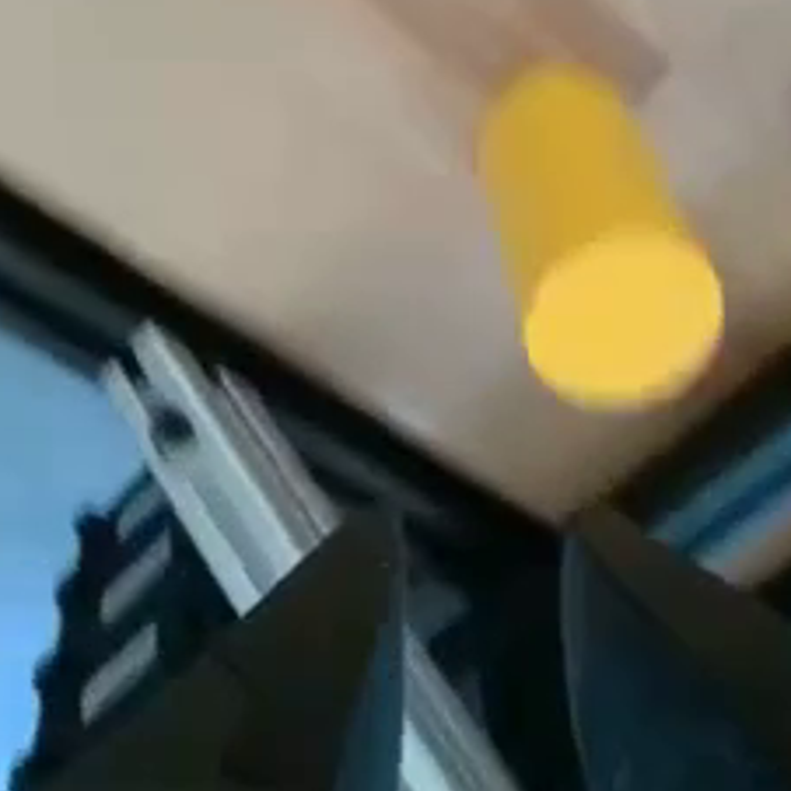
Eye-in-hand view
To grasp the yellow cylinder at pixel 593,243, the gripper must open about 2.7 cm.
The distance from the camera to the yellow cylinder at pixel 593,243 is 16.1 cm.
